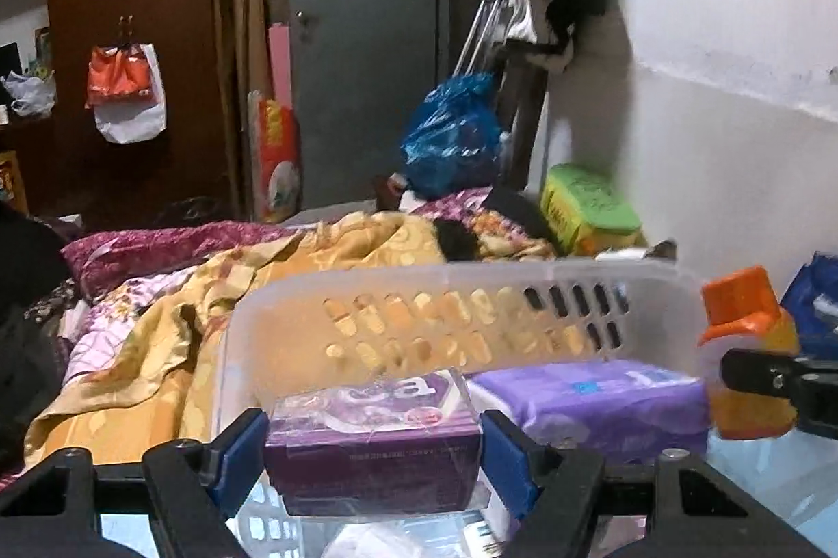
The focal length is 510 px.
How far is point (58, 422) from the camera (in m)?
0.67
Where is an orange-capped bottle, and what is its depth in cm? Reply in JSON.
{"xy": [746, 316], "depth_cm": 18.6}
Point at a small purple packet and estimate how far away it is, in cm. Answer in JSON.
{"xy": [385, 446], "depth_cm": 14.5}
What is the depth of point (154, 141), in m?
2.06
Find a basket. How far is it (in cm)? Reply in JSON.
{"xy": [355, 326], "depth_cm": 27.5}
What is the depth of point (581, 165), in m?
1.23
